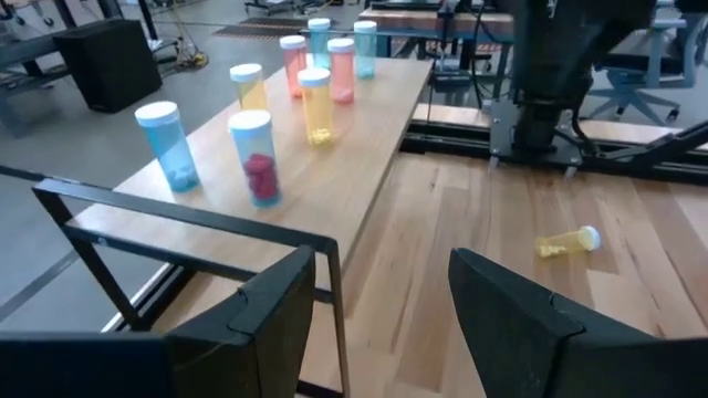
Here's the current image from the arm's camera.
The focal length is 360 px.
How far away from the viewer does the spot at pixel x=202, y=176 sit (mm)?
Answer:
~279 mm
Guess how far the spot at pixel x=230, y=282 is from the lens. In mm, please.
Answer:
~376 mm
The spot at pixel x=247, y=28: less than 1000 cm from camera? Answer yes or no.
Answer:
yes
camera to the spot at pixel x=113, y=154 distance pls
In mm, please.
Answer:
~2160 mm
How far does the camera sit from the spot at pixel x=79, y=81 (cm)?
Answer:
~254.0 cm
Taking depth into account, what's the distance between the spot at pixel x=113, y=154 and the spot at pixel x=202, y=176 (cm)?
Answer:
~233.6 cm
